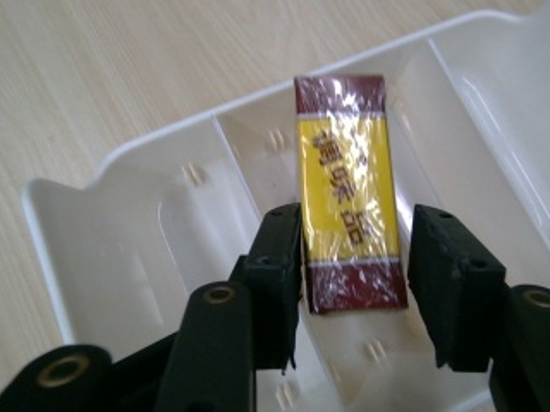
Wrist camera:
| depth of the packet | 90 millimeters |
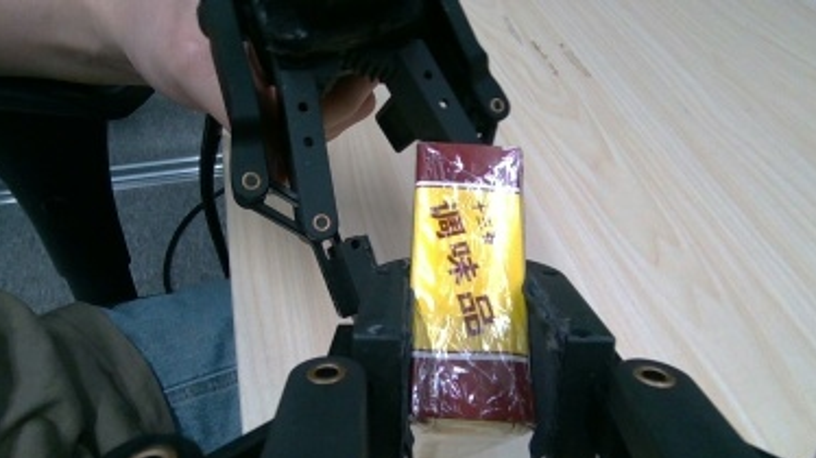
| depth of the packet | 87 millimeters |
